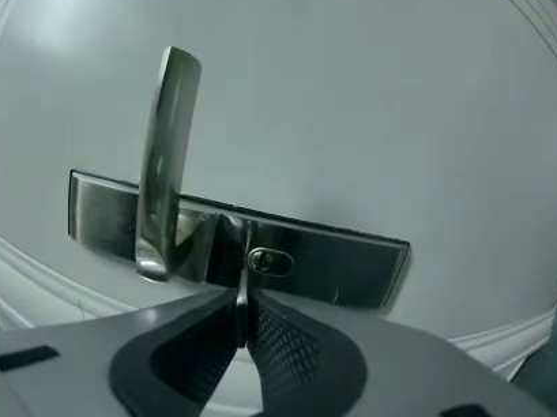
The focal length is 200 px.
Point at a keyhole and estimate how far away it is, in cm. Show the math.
Position in the image: (268, 260)
Edges: (247, 258), (291, 266)
Size in pixels = √((291 - 247)² + (266 - 258)²) = 45 px
Actual size ≈ 3.7 cm
Depth = focal length × actual size / size in pixels = 200 × 3.7 / 45 = 16.4 cm
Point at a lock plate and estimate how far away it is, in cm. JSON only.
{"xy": [357, 266], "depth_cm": 16.3}
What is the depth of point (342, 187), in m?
0.164
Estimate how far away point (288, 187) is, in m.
0.165
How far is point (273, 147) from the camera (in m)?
0.161
